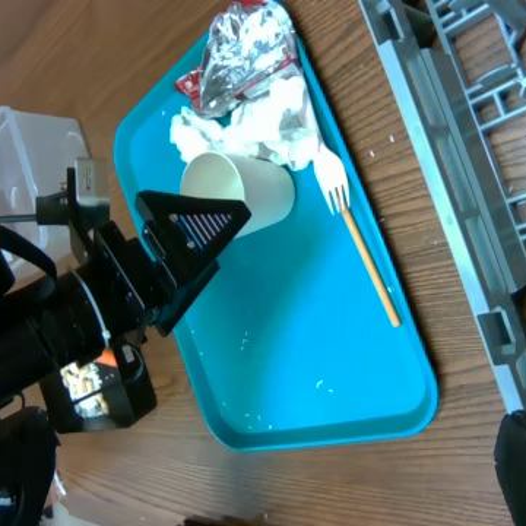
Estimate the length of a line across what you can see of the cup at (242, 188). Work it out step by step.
Physical span ≈ 9.0 cm
Edges: (199, 156), (282, 218)
Span in the image = sqrt((282 - 199)^2 + (218 - 156)^2) = 104 px
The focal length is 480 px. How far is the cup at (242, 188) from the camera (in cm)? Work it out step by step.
Distance from the camera = focal length * physical span / span in the image = 480 * 9.0 / 104 = 41.5 cm
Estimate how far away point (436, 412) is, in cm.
39.2
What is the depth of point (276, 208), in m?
0.415
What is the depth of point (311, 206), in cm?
42.9
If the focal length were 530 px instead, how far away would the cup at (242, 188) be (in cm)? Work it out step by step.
Distance from the camera = focal length * physical span / span in the image = 530 * 9.0 / 104 = 45.9 cm
